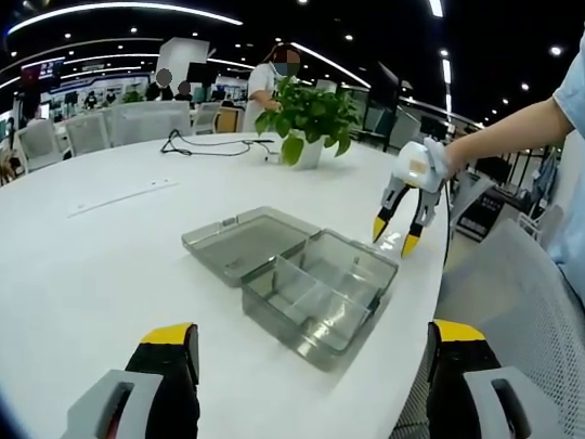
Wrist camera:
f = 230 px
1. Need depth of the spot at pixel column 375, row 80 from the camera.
That's 174.0 centimeters.
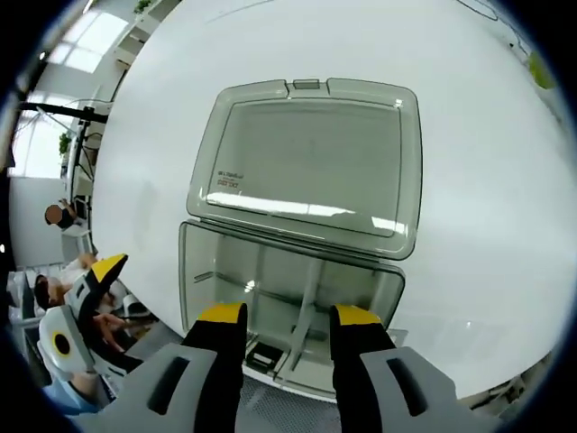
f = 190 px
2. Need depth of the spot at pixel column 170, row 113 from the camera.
That's 20.6 centimeters.
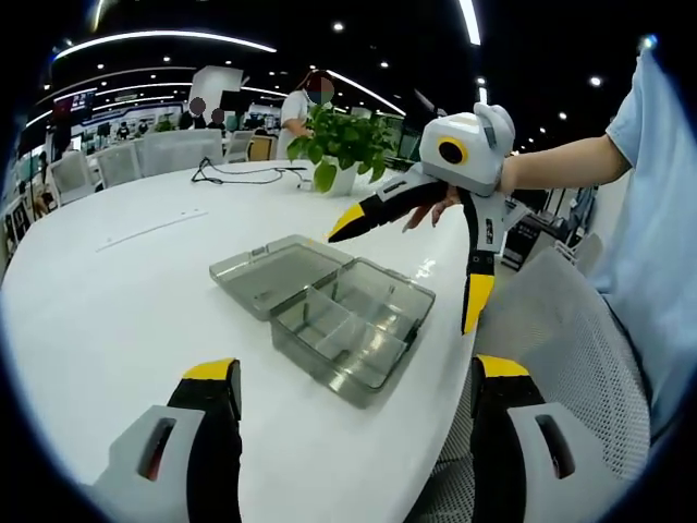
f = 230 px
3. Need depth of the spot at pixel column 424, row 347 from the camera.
That's 25.0 centimeters.
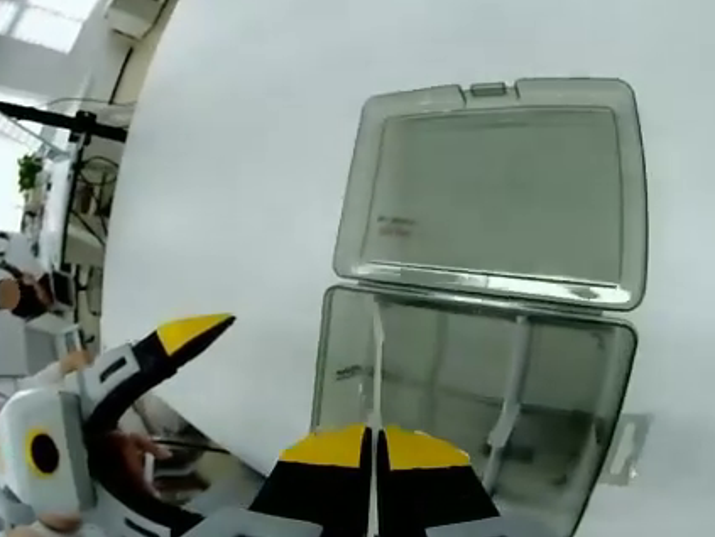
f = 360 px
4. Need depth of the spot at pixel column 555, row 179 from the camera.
That's 15.2 centimeters.
